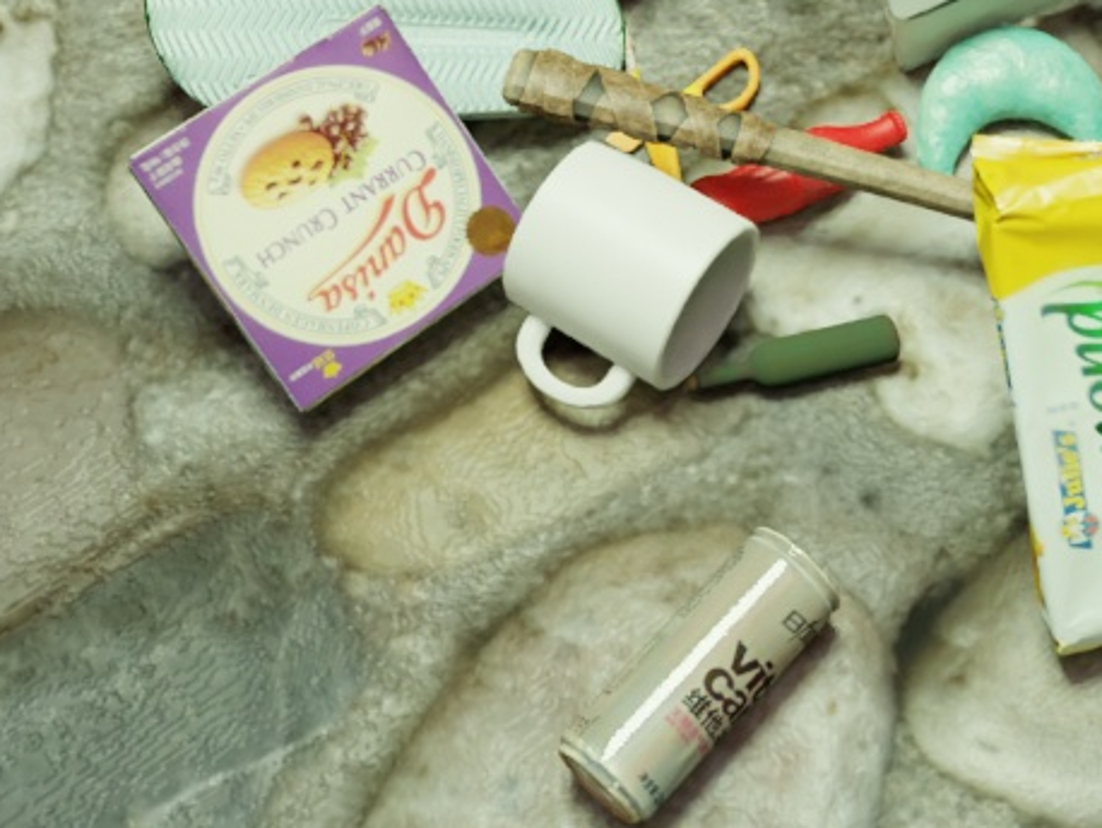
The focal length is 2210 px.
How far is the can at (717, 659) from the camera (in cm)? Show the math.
Edges: (812, 556), (590, 794)
Real size ≈ 14.6 cm
Apparent size = √((812 - 590)² + (794 - 556)²) = 325 px
Depth = focal length × real size / apparent size = 2210 × 14.6 / 325 = 99.3 cm
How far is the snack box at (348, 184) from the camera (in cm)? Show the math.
Edges: (255, 81), (425, 331)
Real size ≈ 14.8 cm
Apparent size = √((425 - 255)² + (331 - 81)²) = 302 px
Depth = focal length × real size / apparent size = 2210 × 14.8 / 302 = 108.3 cm
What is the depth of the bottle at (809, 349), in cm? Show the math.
Edges: (694, 377), (900, 338)
Real size ≈ 10.3 cm
Apparent size = √((900 - 694)² + (377 - 338)²) = 210 px
Depth = focal length × real size / apparent size = 2210 × 10.3 / 210 = 108.4 cm
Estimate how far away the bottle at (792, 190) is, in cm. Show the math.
Edges: (716, 201), (905, 121)
Real size ≈ 10.5 cm
Apparent size = √((905 - 716)² + (201 - 121)²) = 205 px
Depth = focal length × real size / apparent size = 2210 × 10.5 / 205 = 113.2 cm
